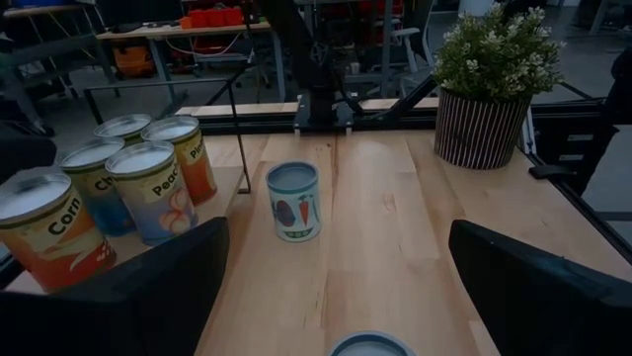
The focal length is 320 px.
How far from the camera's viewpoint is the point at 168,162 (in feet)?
1.057

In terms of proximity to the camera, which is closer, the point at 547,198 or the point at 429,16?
the point at 547,198

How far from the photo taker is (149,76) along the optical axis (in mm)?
4660

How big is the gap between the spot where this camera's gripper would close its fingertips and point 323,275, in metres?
0.278

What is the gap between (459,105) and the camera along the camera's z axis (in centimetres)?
50.4

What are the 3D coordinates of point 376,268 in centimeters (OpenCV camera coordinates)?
(6.9, 10.3, 37.7)

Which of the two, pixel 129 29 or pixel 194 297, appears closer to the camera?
pixel 194 297

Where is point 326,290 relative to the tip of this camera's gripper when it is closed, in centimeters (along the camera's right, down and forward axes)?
(-0.1, 10.3, 24.6)

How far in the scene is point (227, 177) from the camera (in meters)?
0.472

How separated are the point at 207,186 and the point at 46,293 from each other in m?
0.191

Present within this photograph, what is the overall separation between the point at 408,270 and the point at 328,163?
267mm

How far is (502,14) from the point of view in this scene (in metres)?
0.474

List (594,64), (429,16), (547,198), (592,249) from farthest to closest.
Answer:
1. (594,64)
2. (429,16)
3. (547,198)
4. (592,249)

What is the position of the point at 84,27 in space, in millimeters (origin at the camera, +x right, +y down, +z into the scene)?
(-2662, -1745, 3597)

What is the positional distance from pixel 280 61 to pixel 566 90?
2.878m

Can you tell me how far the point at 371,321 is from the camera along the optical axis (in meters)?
0.320

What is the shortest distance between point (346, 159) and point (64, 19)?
445.2cm

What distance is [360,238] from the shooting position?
42.0cm

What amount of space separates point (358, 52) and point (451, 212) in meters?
3.098

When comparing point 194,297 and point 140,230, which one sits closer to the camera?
point 194,297

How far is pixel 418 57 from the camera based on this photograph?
3.310 m

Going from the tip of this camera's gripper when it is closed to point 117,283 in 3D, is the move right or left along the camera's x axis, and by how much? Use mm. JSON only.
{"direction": "left", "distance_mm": 49}

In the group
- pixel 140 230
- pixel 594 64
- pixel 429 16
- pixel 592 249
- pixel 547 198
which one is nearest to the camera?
pixel 140 230

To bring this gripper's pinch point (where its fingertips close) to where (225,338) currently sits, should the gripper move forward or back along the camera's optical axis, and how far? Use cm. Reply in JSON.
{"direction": "forward", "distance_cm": 20.3}

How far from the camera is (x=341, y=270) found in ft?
1.237

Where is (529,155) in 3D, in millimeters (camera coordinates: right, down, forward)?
(380, -45, 569)

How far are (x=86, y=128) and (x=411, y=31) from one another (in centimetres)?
334.4
